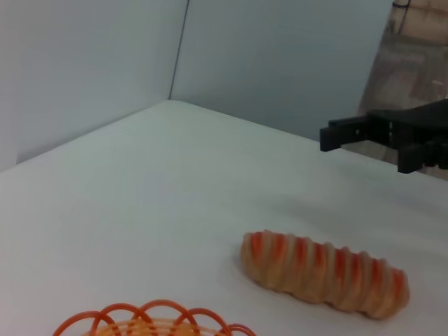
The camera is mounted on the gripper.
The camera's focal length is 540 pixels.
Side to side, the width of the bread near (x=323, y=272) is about 51 mm.
